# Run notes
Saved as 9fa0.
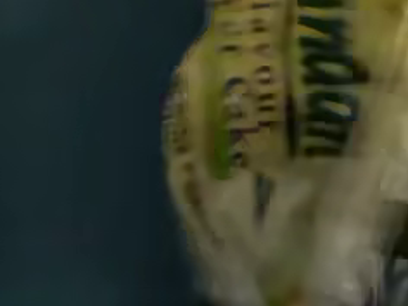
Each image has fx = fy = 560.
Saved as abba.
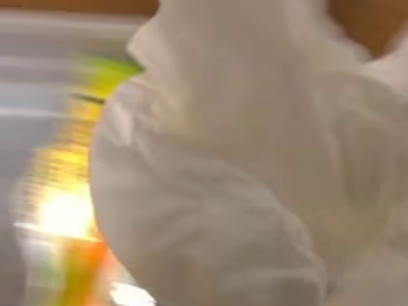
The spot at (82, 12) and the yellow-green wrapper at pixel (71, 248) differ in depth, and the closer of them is the yellow-green wrapper at pixel (71, 248).
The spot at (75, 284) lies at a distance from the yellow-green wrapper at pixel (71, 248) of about 0.016 metres.
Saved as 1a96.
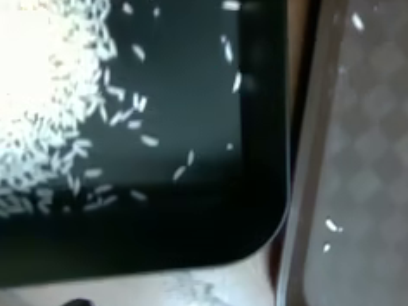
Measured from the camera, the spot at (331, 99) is 0.221 metres away.
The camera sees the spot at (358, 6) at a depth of 0.213 metres.
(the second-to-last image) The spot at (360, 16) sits 0.300 metres from the camera.
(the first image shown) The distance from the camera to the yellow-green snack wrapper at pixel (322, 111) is 0.081 metres.
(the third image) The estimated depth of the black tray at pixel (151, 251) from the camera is 0.204 metres.
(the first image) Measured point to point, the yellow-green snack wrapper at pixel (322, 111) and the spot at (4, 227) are 0.059 metres apart.
